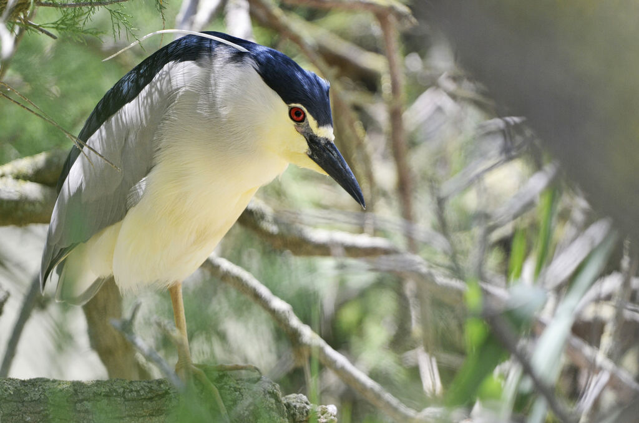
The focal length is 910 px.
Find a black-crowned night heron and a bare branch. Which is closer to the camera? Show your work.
Black-crowned night heron: at (183, 165), depth ≈ 93.7 cm
Bare branch: at (312, 237), depth ≈ 125.8 cm
Compare the depths: 93.7 < 125.8
Closer to the camera: black-crowned night heron
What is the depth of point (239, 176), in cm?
94.2
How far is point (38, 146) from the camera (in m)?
1.22
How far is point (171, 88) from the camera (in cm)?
95.5
